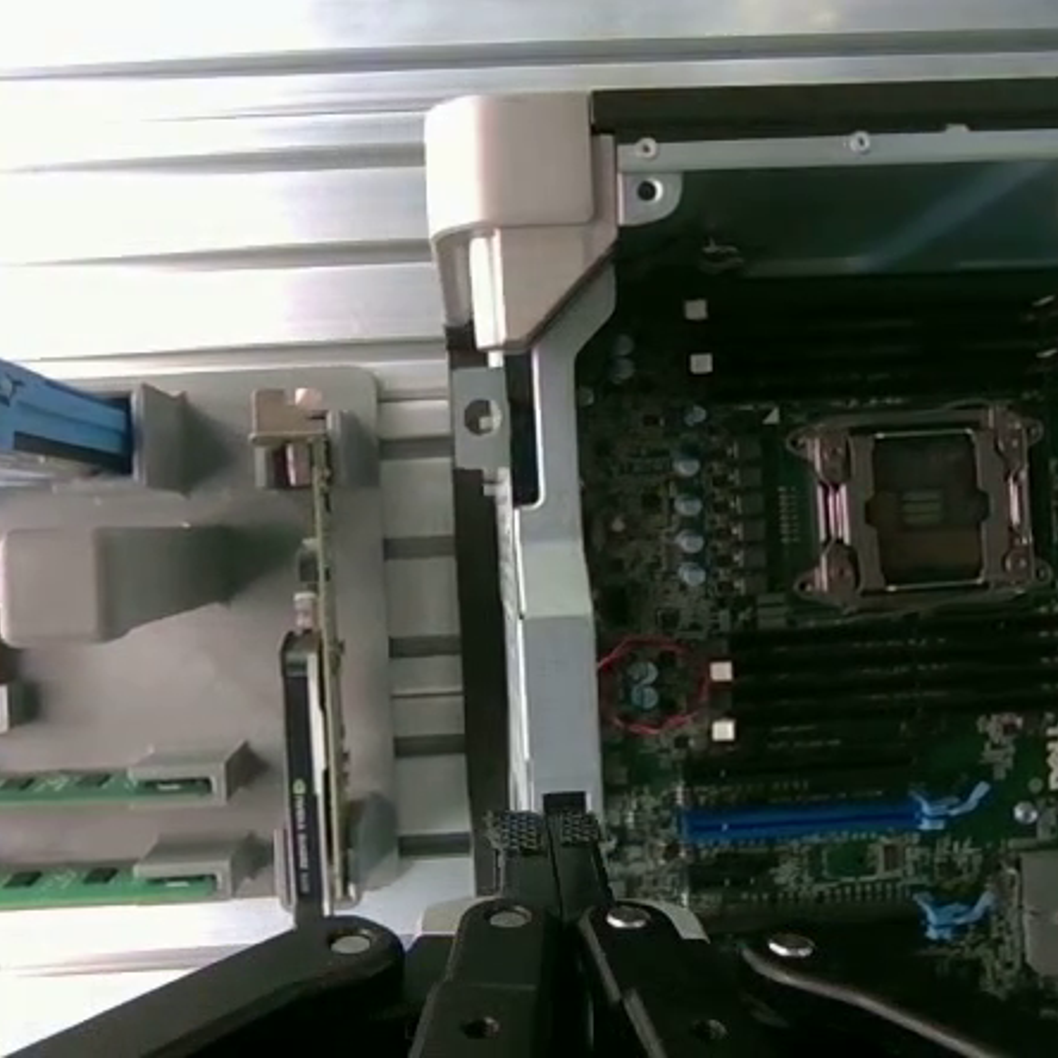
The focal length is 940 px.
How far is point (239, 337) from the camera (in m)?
0.378
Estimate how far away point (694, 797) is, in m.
0.360
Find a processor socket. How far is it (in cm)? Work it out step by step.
Position in the image: (923, 508)
Opposite edges: (818, 514), (1027, 500)
Span in pixels = sqrt((1027 - 818)^2 + (514 - 500)^2) = 209 px
Actual span: about 8.3 cm
Distance from the camera = focal length * actual span / span in pixels = 940 * 8.3 / 209 = 37.3 cm
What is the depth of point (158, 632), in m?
0.366
